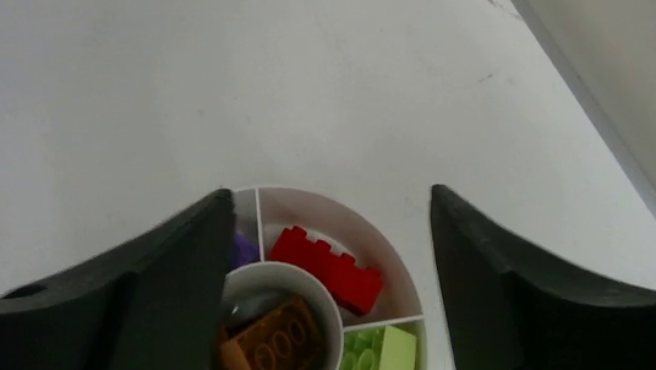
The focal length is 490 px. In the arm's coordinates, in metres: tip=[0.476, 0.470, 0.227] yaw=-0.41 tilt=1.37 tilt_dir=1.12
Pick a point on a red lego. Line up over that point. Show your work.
Red lego: pixel (355, 286)
Going straight down, the gripper lands at: (302, 278)
Error right in the image ≈ 0.029 m
Error up in the image ≈ -0.002 m
Image right, in the arm's axes = (cos(yaw), sin(yaw)) = (cos(-0.41), sin(-0.41)) = (0.917, -0.399)
Image up, in the arm's axes = (-sin(yaw), cos(yaw)) = (0.399, 0.917)
Move = error right * image right + error up * image up = 0.029 * (0.917, -0.399) + (-0.002) * (0.399, 0.917) = (0.026, -0.013) m
New position = tip + move = (0.476, 0.470) + (0.026, -0.013) = (0.502, 0.457) m
Distance to move = sqrt(0.026^2 + (-0.013)^2) = 0.029 m
Already lined up (within 0.02 m)? 0.029 >= 0.02, so no
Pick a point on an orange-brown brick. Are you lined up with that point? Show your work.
Orange-brown brick: pixel (268, 355)
Going straight down, the gripper lands at: (302, 278)
Error right in the image ≈ -0.015 m
Error up in the image ≈ -0.037 m
Image right, in the arm's axes = (cos(yaw), sin(yaw)) = (cos(-0.41), sin(-0.41)) = (0.917, -0.399)
Image up, in the arm's axes = (-sin(yaw), cos(yaw)) = (0.399, 0.917)
Move = error right * image right + error up * image up = -0.015 * (0.917, -0.399) + (-0.037) * (0.399, 0.917) = (-0.029, -0.028) m
New position = tip + move = (0.476, 0.470) + (-0.029, -0.028) = (0.447, 0.442) m
Distance to move = sqrt((-0.029)^2 + (-0.028)^2) = 0.040 m
Lined up (within 0.02 m)? 0.040 >= 0.02, so no
